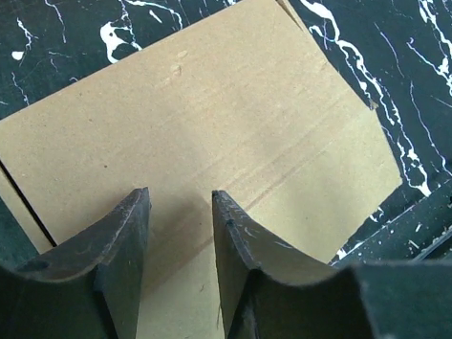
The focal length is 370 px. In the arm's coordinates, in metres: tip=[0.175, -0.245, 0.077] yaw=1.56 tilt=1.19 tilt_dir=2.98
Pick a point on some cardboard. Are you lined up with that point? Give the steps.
Cardboard: pixel (234, 104)
Going straight down, the gripper lands at: (169, 203)
Gap right in the image ≈ 0.031 m
Gap up in the image ≈ 0.050 m
Image right, in the arm's axes = (cos(yaw), sin(yaw)) = (cos(1.56), sin(1.56)) = (0.011, 1.000)
Image up, in the arm's axes = (-sin(yaw), cos(yaw)) = (-1.000, 0.011)
Move = gap right × image right + gap up × image up = 0.031 × (0.011, 1.000) + 0.050 × (-1.000, 0.011) = (-0.050, 0.032) m
Target = tip + move = (0.175, -0.245) + (-0.050, 0.032) = (0.125, -0.213) m
Length of the move = √((-0.050)² + 0.032²) = 0.059 m
Lined up (within 0.02 m)? 0.059 ≥ 0.02, so no
